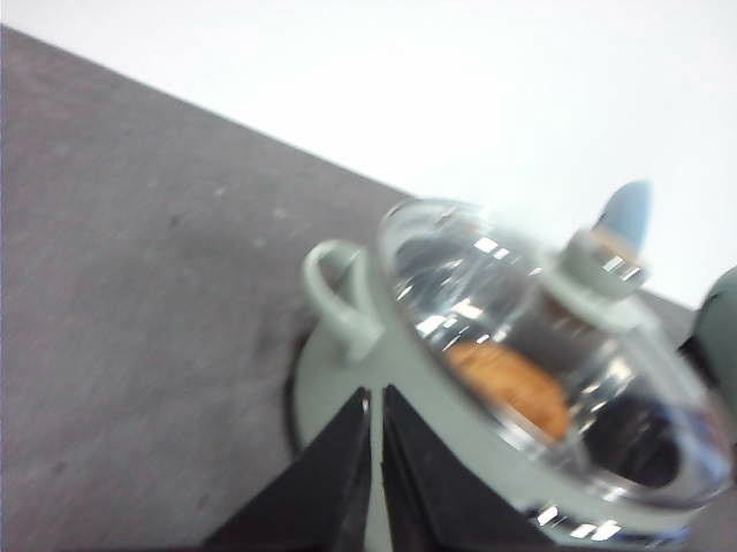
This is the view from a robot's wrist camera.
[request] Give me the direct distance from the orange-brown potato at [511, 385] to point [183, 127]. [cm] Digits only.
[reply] 50.4
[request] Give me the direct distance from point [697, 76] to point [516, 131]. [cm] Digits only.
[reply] 26.6
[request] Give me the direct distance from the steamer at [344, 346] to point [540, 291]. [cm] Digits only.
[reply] 12.2
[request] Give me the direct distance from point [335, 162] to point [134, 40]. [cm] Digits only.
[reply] 29.1
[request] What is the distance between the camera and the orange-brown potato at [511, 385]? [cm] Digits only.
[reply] 32.4
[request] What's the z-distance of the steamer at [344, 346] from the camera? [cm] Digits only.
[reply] 28.1
